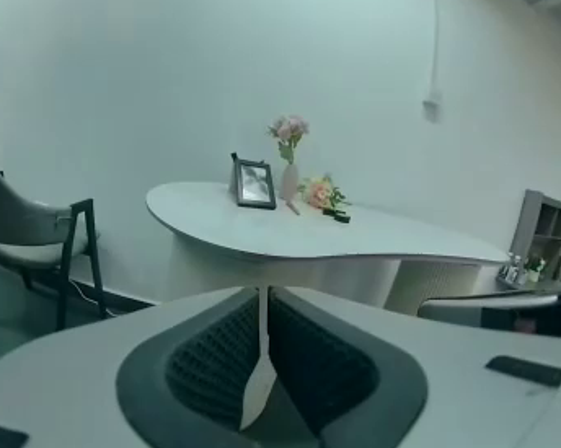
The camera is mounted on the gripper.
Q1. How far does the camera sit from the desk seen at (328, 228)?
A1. Around 66.4 centimetres.

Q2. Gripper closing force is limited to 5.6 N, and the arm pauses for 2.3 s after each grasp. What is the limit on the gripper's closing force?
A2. 5.6 N

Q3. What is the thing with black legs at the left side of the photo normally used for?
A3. Sitting on.

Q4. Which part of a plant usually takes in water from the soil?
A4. The roots.

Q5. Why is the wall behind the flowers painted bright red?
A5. It isn't red; it's a pale, whitish colour.

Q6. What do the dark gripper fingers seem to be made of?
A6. They seem to be made of dark plastic or rubber.

